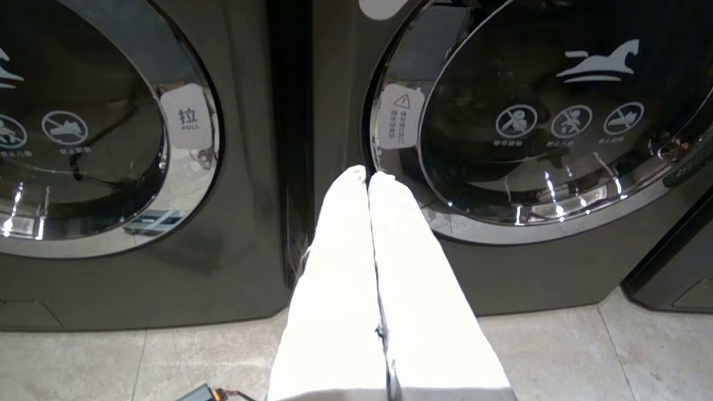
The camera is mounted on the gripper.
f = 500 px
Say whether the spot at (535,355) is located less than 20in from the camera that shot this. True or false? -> false
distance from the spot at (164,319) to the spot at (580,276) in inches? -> 33.0
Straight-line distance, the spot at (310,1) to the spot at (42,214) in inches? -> 19.6
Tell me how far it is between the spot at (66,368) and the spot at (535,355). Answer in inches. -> 37.9
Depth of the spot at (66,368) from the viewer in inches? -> 37.7
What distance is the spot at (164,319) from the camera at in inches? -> 38.9
